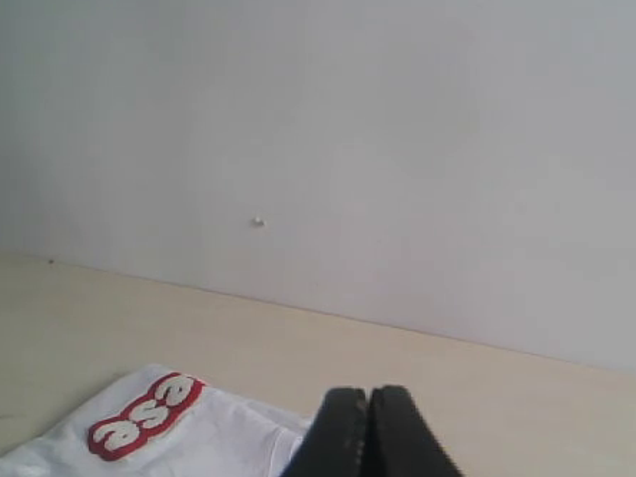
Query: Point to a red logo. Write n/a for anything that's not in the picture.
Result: (143, 416)
